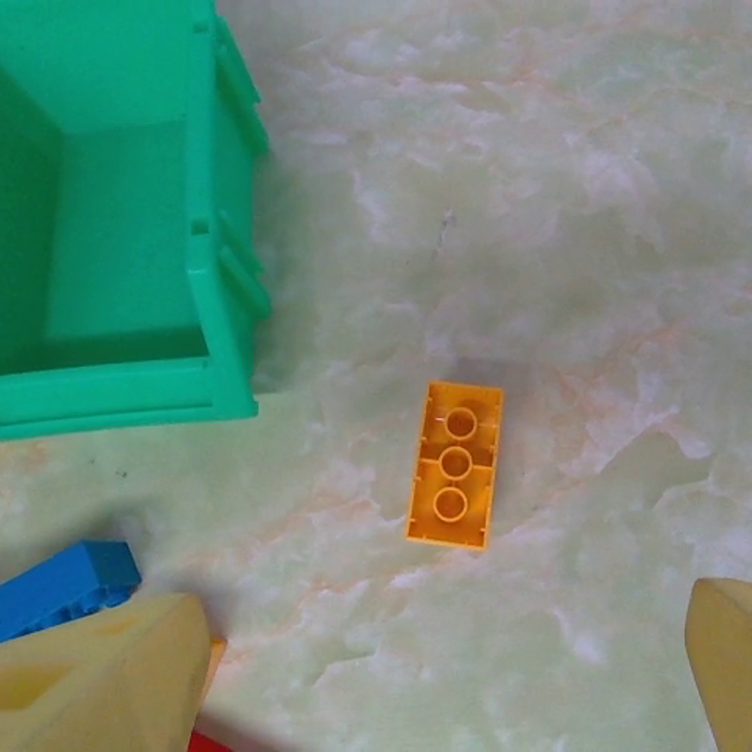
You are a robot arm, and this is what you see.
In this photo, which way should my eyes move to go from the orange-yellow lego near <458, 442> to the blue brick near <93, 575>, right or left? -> Left
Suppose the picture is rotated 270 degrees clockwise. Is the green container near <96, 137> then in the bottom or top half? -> Bottom
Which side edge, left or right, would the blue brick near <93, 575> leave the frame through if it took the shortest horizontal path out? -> Left
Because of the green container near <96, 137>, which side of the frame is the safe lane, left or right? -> Right
